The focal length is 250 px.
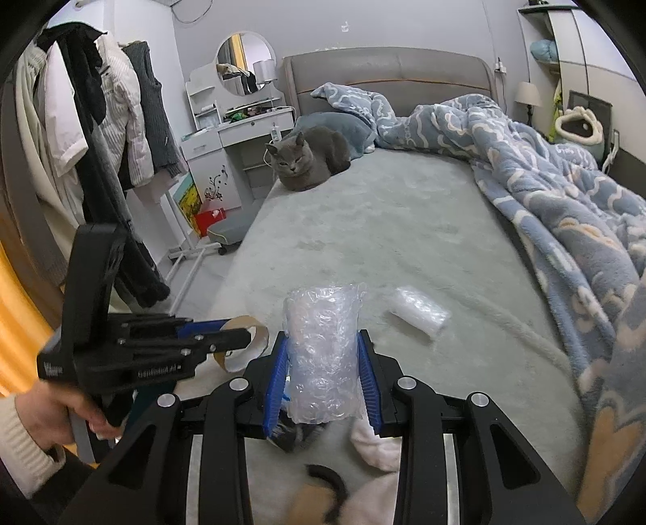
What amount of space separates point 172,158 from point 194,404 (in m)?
1.124

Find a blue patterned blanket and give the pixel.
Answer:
(545, 182)

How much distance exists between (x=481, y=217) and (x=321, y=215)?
0.313 m

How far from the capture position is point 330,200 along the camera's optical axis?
535 mm

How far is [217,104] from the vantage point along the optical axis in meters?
1.371

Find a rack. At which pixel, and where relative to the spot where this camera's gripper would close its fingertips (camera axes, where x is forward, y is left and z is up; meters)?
[196,274], offset (1.073, 0.676, 0.021)

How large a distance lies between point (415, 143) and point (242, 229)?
979mm

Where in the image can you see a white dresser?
(238, 145)

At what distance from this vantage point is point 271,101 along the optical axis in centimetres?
139.2

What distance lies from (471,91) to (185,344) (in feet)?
6.678

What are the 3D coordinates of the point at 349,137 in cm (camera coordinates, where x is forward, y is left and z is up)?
(83.3, -10.0, 50.7)

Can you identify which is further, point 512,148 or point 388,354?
point 512,148

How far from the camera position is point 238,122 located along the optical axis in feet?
4.190

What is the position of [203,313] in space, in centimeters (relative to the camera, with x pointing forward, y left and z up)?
(96.9, 51.2, -17.7)

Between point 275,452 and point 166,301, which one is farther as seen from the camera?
point 166,301

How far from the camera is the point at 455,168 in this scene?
62.3cm

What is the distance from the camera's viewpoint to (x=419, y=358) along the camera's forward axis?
0.696 ft

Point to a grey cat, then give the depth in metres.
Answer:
(309, 158), 0.591 metres

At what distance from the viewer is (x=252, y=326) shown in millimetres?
218

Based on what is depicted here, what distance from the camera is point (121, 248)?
0.510ft

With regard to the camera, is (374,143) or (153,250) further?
(153,250)
